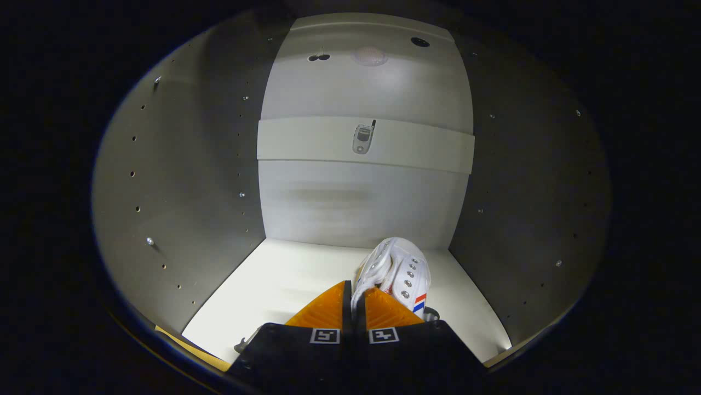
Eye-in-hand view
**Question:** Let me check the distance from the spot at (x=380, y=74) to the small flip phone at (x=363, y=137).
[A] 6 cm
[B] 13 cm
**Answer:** B

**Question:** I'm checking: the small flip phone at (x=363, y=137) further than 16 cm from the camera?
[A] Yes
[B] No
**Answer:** A

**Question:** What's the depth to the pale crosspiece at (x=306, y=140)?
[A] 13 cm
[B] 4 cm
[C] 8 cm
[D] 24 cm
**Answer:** D

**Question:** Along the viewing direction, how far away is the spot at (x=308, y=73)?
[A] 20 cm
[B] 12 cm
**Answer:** A

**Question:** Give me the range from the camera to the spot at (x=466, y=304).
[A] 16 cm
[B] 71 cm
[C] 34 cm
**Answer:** A

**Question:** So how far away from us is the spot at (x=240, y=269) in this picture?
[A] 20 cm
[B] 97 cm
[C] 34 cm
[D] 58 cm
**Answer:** A

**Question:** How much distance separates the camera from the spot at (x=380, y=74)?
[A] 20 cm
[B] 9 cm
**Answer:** A

